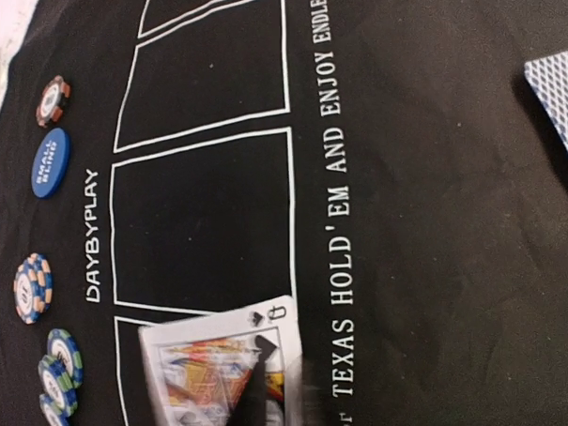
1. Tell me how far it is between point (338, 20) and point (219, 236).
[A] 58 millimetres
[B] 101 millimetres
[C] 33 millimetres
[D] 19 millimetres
B
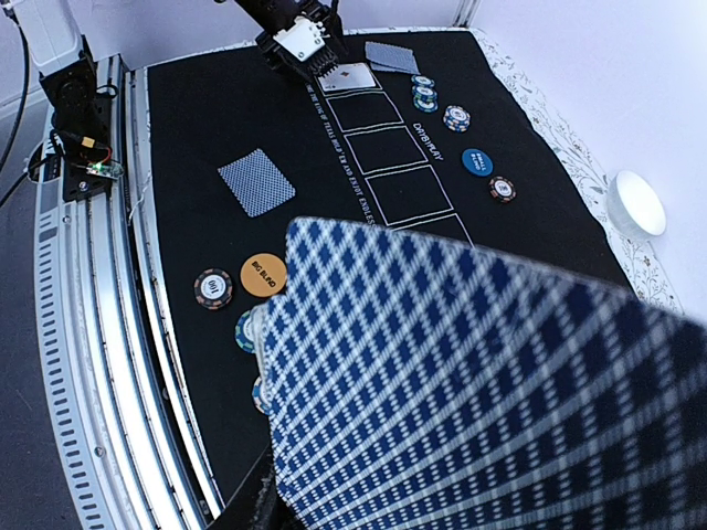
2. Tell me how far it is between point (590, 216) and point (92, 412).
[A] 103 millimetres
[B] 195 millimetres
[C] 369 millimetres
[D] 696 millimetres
D
